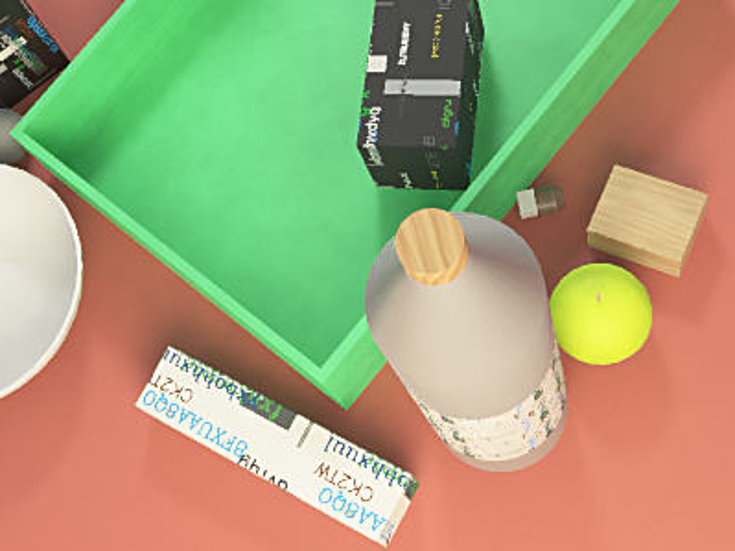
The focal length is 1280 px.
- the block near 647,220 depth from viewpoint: 83 centimeters
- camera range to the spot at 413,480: 81 centimeters
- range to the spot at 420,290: 57 centimeters
